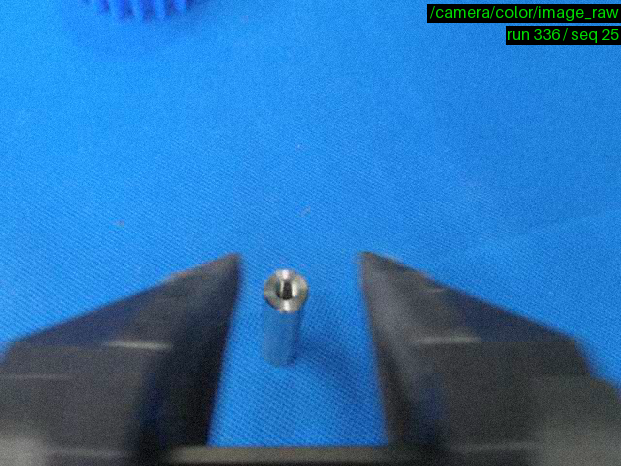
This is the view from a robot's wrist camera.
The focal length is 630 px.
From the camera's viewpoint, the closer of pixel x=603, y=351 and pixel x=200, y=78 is pixel x=603, y=351.
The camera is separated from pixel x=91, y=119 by 9 inches.
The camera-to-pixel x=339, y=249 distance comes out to 8 inches.
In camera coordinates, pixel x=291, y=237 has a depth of 9 inches.
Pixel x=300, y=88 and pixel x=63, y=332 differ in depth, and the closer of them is pixel x=63, y=332.
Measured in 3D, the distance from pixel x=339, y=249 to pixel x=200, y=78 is 4 inches.
